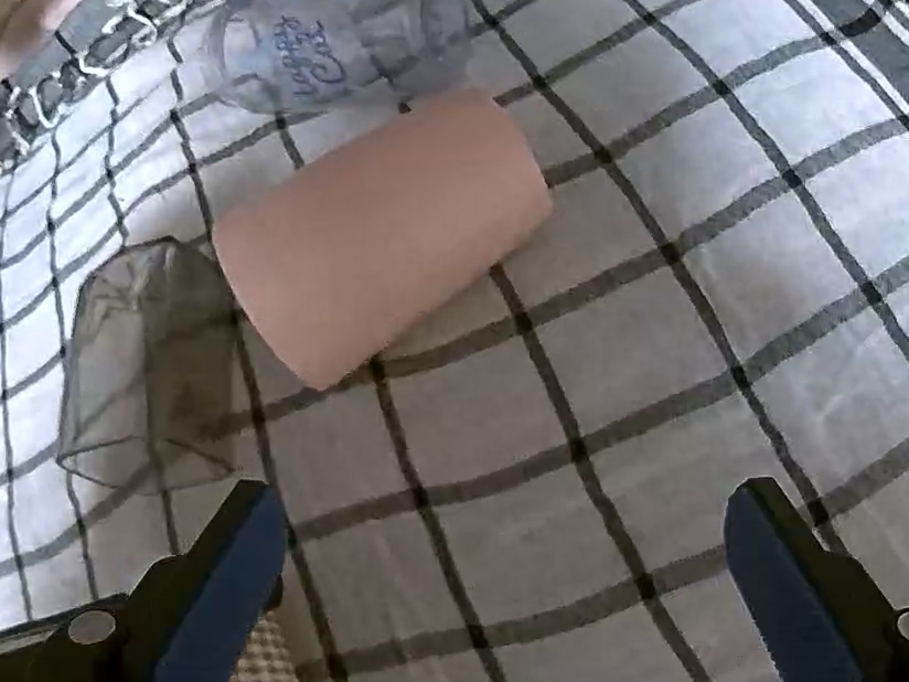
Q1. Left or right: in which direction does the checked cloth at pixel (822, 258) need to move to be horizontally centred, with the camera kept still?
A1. left

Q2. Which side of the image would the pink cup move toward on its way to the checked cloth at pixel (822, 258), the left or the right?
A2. right

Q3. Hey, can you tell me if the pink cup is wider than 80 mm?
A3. nope

